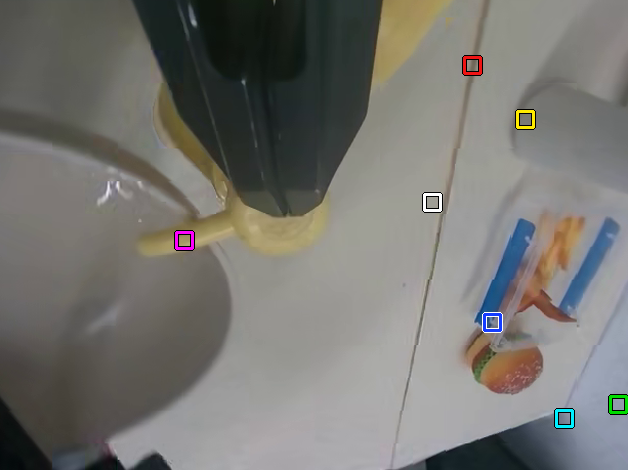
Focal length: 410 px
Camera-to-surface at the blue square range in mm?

463 millimetres.

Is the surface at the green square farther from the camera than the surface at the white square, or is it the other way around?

The surface at the green square.

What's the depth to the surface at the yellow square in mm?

368 millimetres.

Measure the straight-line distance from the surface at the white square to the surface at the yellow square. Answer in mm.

112 millimetres.

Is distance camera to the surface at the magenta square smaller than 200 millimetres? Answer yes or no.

Yes.

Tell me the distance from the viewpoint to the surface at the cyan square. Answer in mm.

805 millimetres.

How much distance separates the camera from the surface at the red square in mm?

343 millimetres.

